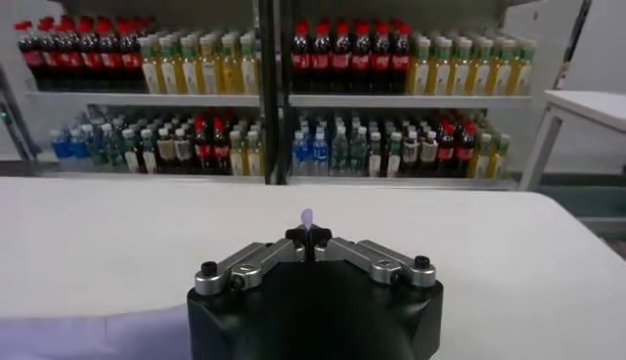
Could you check which is nearer to the camera, the spot at (575, 272) or the spot at (441, 25)? Answer: the spot at (575, 272)
how far past the spot at (580, 57) is the spot at (586, 158), depth-wise
Measure in feet. Answer: 1.0 feet
How much more depth does the spot at (113, 15) have than the spot at (74, 226)? Measure in feet. Answer: 3.2 feet
Tell me the distance from the viewpoint to the spot at (251, 110). Measure in feet. Answer: 4.6 feet
I want to know how far the spot at (580, 57) is from the spot at (74, 226). Measure in feet. Answer: 7.2 feet
What is the direct line distance between the spot at (575, 272) and the spot at (586, 158)? Measure in feet. Answer: 7.1 feet
